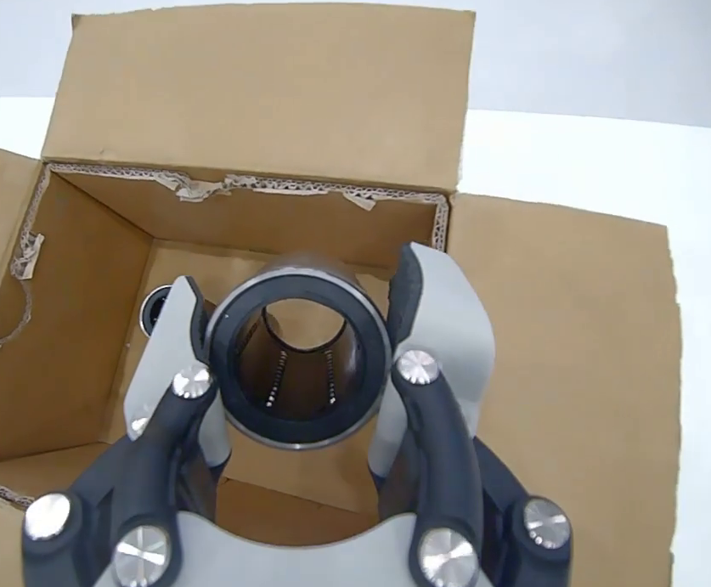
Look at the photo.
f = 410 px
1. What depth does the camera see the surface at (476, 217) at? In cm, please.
23.6 centimeters.
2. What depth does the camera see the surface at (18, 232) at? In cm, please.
26.4 centimeters.
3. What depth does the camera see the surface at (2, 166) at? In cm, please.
26.0 centimeters.
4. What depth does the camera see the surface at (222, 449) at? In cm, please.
9.0 centimeters.
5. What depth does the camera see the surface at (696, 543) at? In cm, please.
32.9 centimeters.
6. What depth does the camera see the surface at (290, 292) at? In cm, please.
10.5 centimeters.
